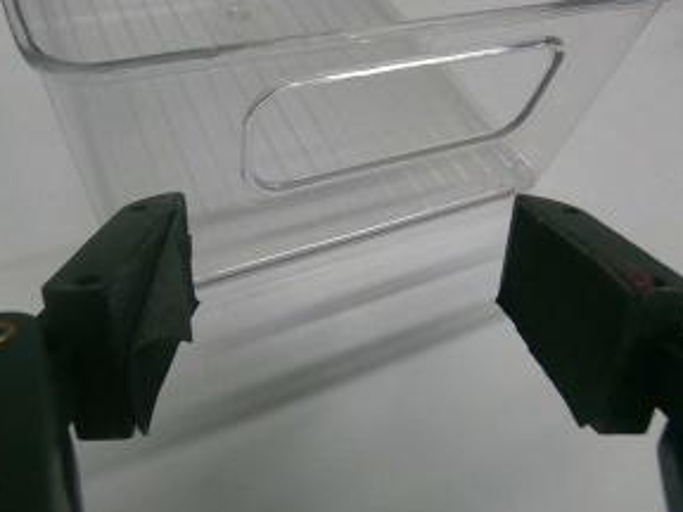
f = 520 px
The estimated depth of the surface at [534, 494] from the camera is 13 cm.
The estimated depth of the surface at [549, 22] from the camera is 12 cm.
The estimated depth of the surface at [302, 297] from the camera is 15 cm.
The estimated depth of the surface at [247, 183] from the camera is 12 cm.
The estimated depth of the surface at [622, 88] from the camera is 25 cm.
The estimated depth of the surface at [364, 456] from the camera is 13 cm.
